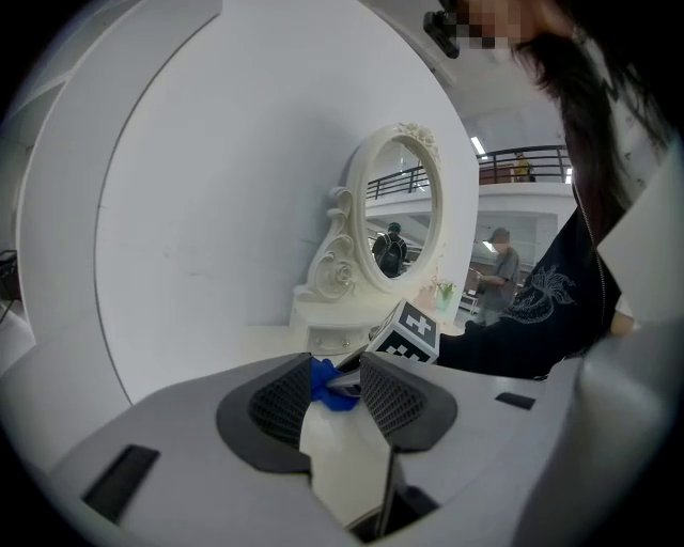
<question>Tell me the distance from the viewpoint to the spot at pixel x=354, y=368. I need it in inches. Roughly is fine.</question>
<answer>11 in.</answer>
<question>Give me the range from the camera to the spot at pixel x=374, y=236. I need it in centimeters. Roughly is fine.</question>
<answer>54 cm.</answer>
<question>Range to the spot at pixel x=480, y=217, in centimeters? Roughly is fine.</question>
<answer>267 cm.</answer>
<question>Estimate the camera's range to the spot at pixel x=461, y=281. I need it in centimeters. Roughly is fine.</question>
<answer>101 cm.</answer>
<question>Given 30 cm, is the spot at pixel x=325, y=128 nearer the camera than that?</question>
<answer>No.</answer>
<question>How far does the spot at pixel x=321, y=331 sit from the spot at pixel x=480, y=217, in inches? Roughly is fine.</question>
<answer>159 in.</answer>
